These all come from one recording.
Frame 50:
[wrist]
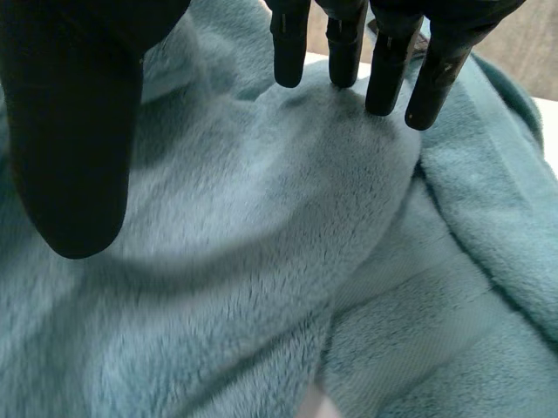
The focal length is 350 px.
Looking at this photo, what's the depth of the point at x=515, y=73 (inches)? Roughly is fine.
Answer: 22
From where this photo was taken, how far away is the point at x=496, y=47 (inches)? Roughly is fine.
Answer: 23
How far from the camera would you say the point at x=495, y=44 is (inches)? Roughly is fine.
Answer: 23
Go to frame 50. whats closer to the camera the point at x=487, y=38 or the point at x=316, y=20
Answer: point at x=487, y=38
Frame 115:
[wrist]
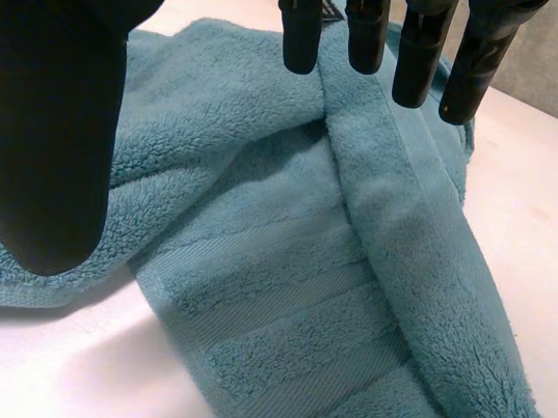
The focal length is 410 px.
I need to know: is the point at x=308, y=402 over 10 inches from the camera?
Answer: no
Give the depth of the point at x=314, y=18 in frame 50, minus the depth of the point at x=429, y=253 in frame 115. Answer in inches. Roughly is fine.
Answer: 26
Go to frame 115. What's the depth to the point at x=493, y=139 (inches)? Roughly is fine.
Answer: 17
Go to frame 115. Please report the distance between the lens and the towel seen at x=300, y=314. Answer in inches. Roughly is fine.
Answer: 7
